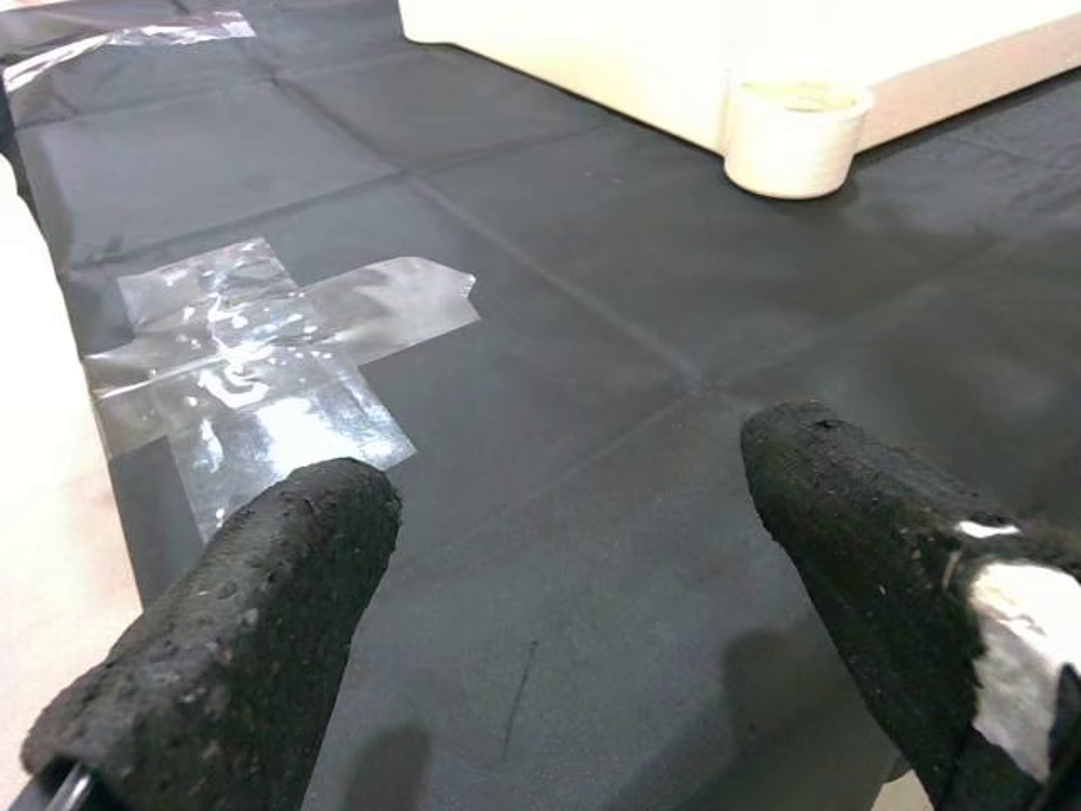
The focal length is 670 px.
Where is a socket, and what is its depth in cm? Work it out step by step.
Pixel: (796, 136)
Endpoints: (727, 139), (859, 142)
Apparent size = √((859 − 727)² + (142 − 139)²) = 132 px
Actual size ≈ 5.7 cm
Distance from the camera = focal length × actual size ÷ apparent size = 670 × 5.7 ÷ 132 = 28.9 cm
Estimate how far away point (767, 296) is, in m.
0.248
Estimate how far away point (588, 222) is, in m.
0.291
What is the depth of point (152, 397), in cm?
22.0
